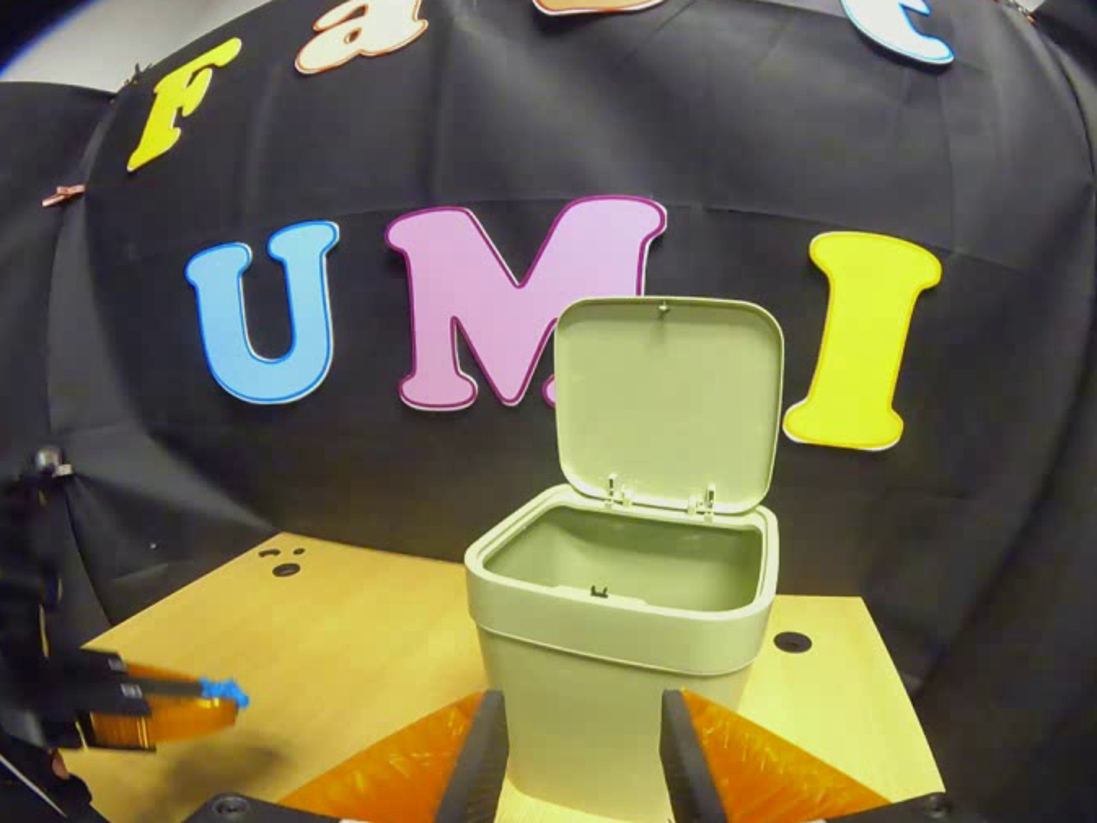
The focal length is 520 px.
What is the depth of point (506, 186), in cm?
54.4
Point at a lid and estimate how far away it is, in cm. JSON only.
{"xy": [669, 360], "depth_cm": 41.7}
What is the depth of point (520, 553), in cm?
42.9
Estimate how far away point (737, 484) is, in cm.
43.4
